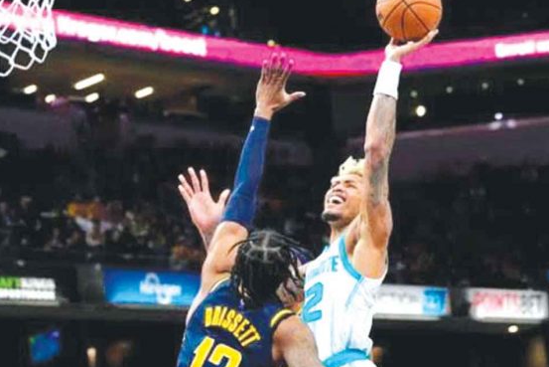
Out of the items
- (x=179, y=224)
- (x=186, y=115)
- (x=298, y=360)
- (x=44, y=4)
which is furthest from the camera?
(x=186, y=115)

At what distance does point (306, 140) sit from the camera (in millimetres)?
28314

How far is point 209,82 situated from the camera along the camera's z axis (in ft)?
87.0

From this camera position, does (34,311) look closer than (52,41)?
No

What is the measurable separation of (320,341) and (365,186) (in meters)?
0.71

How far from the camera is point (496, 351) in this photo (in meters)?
27.5

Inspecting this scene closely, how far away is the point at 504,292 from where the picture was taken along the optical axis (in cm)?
2359

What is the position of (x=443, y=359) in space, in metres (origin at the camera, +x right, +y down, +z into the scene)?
(3.21, 3.35, 26.84)

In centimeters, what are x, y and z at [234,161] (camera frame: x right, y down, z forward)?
(-73, -40, 2583)

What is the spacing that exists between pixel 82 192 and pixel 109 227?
48.1 inches

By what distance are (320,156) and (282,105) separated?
22122mm

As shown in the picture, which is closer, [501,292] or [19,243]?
[19,243]

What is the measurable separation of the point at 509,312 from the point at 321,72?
6.19 metres

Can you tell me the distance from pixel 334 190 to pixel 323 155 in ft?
71.1

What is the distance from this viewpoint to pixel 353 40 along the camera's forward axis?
91.6 ft

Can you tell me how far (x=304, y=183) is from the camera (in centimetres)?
2636

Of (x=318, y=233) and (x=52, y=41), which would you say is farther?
(x=318, y=233)

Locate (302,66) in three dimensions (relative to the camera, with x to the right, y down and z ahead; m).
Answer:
(0.53, -2.21, 26.66)

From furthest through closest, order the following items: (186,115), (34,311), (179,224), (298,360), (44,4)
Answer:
(186,115) → (179,224) → (34,311) → (44,4) → (298,360)

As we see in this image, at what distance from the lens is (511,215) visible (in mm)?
26706

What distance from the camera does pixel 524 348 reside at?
27.1 meters

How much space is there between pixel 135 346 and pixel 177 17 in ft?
21.4

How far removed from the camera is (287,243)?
4925 mm
